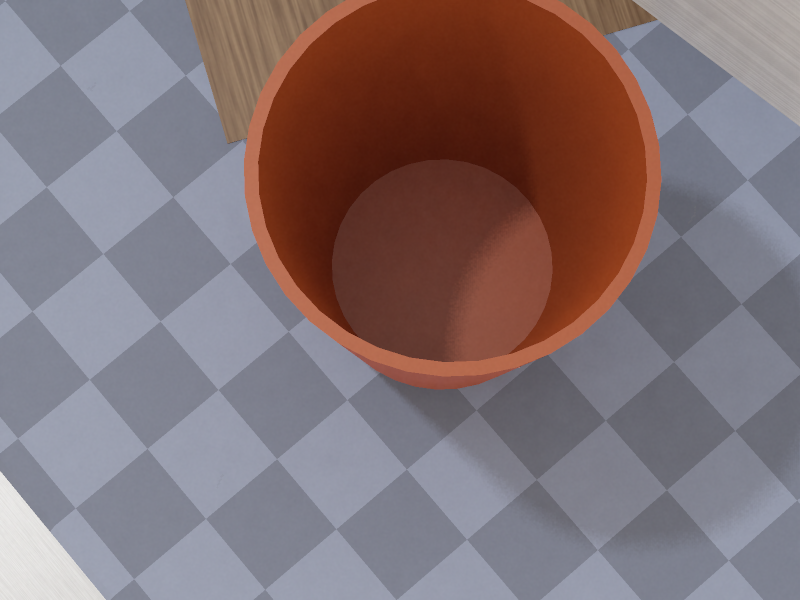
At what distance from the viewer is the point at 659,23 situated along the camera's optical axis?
575 millimetres

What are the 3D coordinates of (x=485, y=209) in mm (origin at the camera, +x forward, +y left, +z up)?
(561, -21, 23)

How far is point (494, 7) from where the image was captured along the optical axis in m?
0.482

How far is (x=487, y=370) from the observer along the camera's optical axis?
0.458 m

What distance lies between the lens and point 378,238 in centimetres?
55.9

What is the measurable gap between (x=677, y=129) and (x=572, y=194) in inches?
2.10

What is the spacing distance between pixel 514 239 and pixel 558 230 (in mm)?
15

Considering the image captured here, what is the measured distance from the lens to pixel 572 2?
576 mm

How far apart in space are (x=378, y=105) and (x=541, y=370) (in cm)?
8.2

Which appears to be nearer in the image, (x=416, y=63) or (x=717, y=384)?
(x=416, y=63)

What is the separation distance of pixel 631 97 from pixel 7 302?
17.7 centimetres

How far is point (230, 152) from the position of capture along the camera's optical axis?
567 mm

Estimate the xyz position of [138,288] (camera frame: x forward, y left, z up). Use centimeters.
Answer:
(56.0, 6.5, 0.3)

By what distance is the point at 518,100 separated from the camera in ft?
1.703

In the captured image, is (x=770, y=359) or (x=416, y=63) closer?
(x=416, y=63)

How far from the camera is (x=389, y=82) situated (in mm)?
514

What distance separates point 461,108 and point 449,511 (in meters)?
0.099

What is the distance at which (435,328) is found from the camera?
0.555 m

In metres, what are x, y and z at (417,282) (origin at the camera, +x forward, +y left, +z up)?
(0.557, -0.004, 0.004)

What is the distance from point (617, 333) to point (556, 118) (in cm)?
7.0
